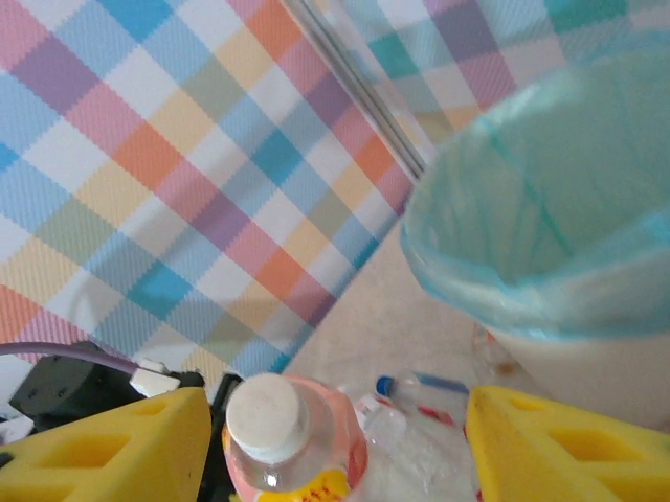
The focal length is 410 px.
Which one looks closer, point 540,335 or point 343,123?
point 540,335

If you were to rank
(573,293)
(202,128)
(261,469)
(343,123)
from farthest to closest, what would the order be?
(343,123) > (202,128) > (573,293) > (261,469)

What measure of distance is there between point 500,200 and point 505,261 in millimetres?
77

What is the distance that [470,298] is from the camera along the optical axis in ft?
1.010

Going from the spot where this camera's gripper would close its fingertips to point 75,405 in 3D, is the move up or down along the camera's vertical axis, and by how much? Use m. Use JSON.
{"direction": "down", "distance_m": 0.064}

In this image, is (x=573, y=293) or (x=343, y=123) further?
(x=343, y=123)

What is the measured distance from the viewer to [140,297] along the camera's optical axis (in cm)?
75.8

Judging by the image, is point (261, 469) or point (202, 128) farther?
point (202, 128)

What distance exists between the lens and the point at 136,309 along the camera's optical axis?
759mm

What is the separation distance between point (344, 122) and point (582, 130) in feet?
1.868

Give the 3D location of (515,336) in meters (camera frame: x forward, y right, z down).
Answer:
(0.309, 0.140, 0.063)

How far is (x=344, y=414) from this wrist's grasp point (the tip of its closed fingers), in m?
0.114

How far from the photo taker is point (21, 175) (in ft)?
2.095

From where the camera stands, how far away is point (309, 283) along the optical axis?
0.940 meters

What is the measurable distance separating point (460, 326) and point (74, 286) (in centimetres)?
65.1

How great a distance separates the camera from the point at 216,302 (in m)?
0.833

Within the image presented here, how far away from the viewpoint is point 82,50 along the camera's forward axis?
2.128 ft

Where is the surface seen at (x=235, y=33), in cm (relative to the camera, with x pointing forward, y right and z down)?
(75.9, -17.7, -40.7)

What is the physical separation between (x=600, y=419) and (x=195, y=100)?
79.7 centimetres

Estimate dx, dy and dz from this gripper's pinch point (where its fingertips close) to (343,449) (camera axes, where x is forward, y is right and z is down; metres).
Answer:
(0.097, 0.005, 0.056)

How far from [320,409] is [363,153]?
82.5cm

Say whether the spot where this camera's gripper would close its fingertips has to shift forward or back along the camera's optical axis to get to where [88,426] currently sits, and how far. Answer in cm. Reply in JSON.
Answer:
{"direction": "back", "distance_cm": 2.1}

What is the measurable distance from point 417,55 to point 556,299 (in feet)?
2.012

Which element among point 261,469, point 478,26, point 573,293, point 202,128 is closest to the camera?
point 261,469

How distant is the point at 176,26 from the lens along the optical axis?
709 mm

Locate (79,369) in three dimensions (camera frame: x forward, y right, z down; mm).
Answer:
(278, -171, 80)

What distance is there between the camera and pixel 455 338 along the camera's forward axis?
2.126 feet
